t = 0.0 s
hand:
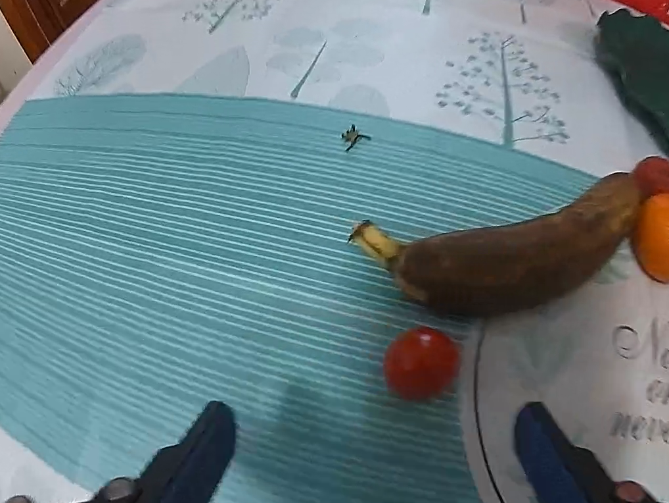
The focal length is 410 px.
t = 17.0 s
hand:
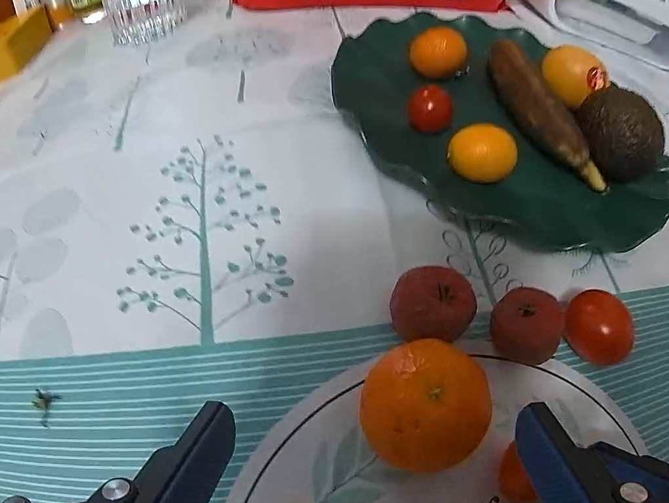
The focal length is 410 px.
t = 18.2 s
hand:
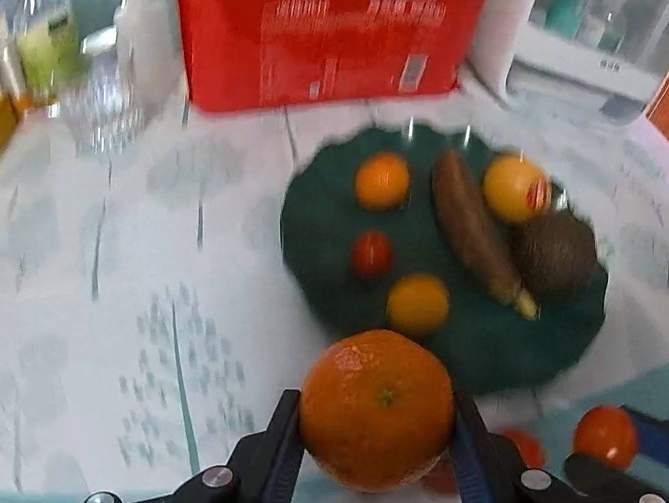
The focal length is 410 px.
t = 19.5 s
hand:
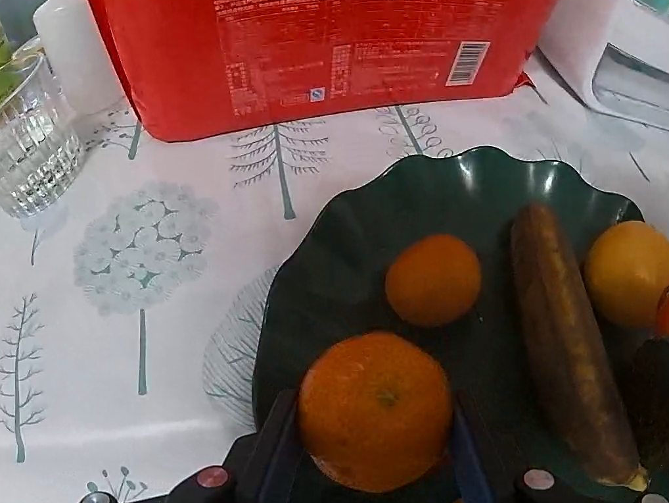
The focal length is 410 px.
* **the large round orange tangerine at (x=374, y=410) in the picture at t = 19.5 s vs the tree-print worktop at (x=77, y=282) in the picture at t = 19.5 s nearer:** the large round orange tangerine
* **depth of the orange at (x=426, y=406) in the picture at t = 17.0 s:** 121 millimetres
